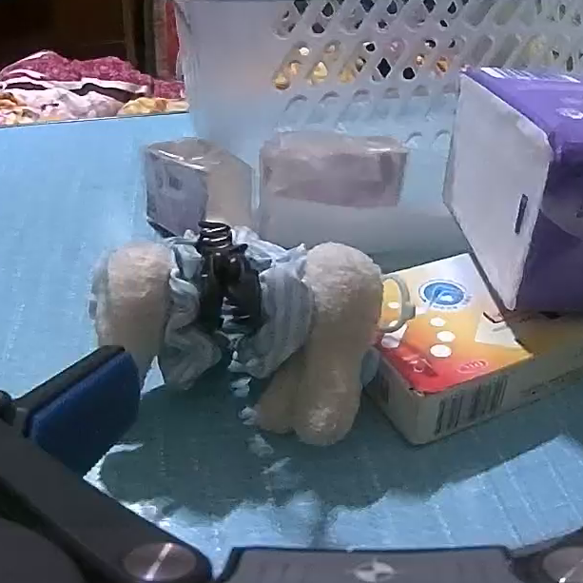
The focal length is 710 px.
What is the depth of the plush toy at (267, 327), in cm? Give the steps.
Real size ≈ 8.6 cm
Endpoints: (93, 281), (364, 354)
Apparent size = √((364 − 93)² + (354 − 281)²) = 281 px
Distance from the camera = focal length × real size / apparent size = 710 × 8.6 / 281 = 21.7 cm
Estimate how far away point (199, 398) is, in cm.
23.8
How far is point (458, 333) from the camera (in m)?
0.242
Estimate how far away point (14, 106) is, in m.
1.179
